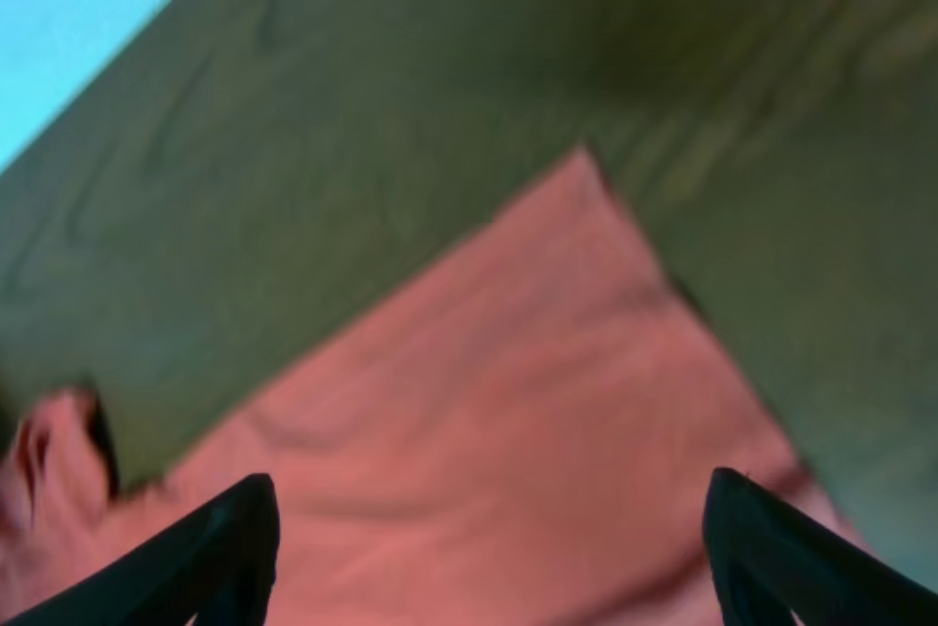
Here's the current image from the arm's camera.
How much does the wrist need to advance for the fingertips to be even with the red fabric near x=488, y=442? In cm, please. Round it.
approx. 20 cm
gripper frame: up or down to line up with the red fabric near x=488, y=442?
down
